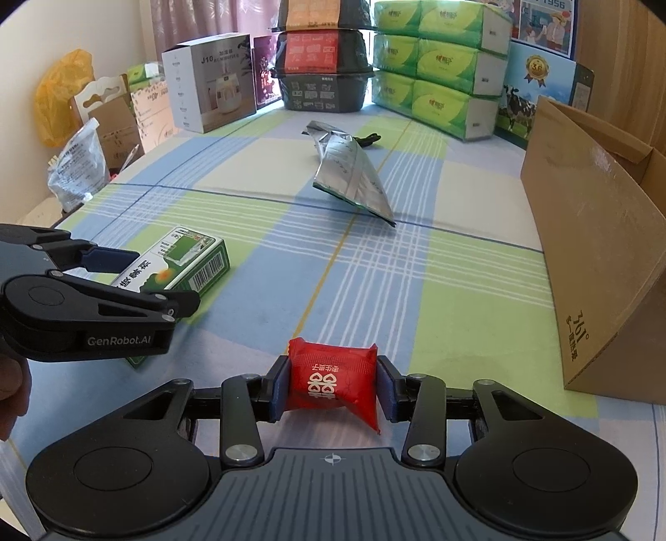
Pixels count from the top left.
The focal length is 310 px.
camera range gap the spot at (140, 87) over the spot at (99, 301) - 900 mm.
point-to-point distance the spot at (531, 321)–the spot at (140, 87) - 1618 mm.
the spot at (145, 311) depth estimate - 129 mm.
measured depth of the spot at (538, 300) - 222 mm.
the spot at (113, 244) z-depth - 282 mm.
